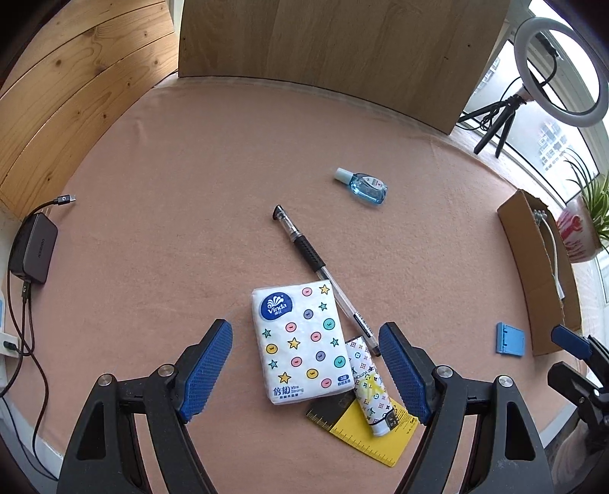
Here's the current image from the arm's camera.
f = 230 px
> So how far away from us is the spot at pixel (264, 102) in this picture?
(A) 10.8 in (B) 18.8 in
A
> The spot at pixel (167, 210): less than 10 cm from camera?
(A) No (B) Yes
A
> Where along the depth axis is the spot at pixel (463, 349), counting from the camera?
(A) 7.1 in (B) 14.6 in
A
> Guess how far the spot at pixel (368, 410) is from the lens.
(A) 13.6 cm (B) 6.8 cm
A
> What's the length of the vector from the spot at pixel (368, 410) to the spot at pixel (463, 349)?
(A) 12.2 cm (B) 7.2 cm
A
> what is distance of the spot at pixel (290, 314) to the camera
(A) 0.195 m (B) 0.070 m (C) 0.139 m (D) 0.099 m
C
